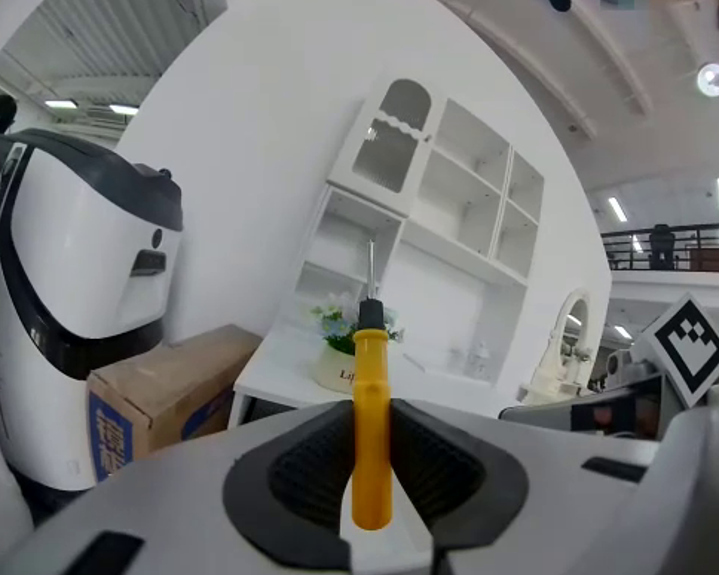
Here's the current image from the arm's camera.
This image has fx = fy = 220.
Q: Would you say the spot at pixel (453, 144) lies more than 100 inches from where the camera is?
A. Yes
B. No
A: B. No
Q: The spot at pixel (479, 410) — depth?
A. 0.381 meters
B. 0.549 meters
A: B. 0.549 meters
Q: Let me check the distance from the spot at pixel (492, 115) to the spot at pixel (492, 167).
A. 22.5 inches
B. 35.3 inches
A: A. 22.5 inches
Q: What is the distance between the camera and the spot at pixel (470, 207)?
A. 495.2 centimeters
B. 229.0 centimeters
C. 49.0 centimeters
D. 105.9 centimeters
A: D. 105.9 centimeters
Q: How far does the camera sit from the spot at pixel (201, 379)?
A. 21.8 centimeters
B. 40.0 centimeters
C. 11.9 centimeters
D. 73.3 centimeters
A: B. 40.0 centimeters
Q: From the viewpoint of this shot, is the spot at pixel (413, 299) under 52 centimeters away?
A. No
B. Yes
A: A. No
